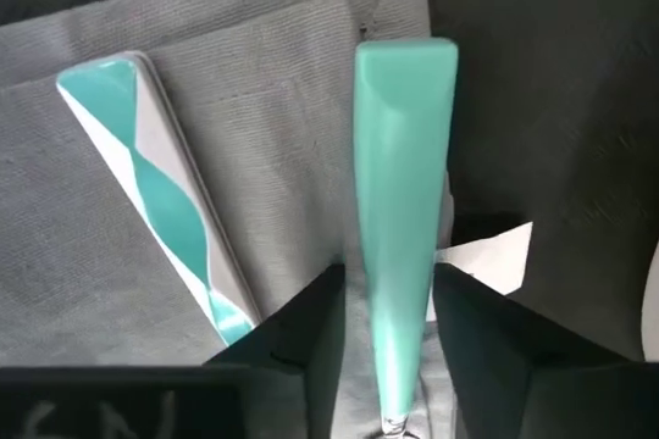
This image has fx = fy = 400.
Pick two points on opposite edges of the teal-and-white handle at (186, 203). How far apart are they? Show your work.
Physical size ≈ 6.6 cm
Endpoints: (93, 61), (256, 310)
Apparent size = sqrt((256 - 93)^2 + (310 - 61)^2) = 298 px
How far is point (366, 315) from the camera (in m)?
0.110
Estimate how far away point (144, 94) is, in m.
0.076
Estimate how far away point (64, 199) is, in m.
0.090
